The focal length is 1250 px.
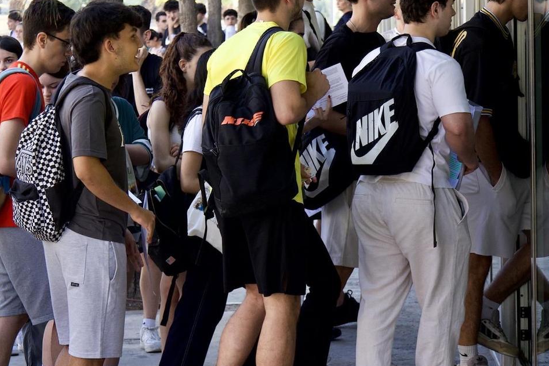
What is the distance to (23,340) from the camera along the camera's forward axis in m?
7.13

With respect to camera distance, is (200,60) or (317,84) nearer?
(317,84)

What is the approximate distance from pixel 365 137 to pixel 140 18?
111 centimetres

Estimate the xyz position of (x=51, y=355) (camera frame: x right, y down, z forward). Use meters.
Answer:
(-1.03, 0.80, 5.72)

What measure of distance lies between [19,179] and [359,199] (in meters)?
1.41

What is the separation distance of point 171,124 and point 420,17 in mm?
1764

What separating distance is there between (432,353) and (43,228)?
1.71 meters

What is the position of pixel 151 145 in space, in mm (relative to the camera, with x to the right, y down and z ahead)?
(-644, -194, 6489)

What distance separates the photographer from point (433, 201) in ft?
16.9

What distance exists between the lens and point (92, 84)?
495 cm

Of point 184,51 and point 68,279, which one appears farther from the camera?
point 184,51

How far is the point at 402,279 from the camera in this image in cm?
528

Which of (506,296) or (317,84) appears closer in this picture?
(317,84)

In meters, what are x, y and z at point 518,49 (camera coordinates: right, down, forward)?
(1.15, -0.63, 5.98)

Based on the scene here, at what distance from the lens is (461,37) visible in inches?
223

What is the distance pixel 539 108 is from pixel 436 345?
3.60ft

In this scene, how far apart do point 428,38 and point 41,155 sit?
1664 mm

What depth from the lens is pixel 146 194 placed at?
6.27 metres

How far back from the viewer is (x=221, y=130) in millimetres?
4680

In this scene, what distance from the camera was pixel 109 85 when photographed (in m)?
5.10

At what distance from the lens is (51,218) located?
4869 mm
